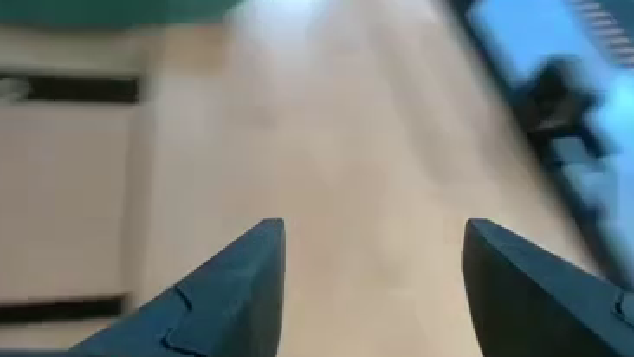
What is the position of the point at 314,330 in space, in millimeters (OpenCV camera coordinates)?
(-1, 75, 284)

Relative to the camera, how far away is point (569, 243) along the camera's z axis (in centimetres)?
37.3

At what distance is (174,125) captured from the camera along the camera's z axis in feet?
1.123

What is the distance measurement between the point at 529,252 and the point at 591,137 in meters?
0.345

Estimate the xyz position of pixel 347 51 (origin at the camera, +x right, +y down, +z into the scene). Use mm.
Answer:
(24, -101, 438)

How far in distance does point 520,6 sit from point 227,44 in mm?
2083

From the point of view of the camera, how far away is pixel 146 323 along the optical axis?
66mm

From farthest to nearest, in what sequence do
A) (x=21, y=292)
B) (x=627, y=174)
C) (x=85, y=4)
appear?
(x=627, y=174) → (x=21, y=292) → (x=85, y=4)

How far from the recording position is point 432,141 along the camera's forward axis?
0.399m

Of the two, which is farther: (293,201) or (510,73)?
(510,73)

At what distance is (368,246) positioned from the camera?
325mm

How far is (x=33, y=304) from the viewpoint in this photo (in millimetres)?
252

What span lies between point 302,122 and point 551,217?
18.1 centimetres

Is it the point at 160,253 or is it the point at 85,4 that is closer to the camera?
the point at 85,4

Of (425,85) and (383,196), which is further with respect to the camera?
(425,85)

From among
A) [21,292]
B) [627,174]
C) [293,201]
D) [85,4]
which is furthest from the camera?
[627,174]

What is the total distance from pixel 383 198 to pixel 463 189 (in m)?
0.062

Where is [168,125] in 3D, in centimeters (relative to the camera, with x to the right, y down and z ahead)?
(-9.1, -3.3, 34.1)

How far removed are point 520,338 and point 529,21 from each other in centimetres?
229.0

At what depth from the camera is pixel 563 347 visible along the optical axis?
0.067 meters

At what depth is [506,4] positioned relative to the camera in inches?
85.72

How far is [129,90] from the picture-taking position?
0.506 ft
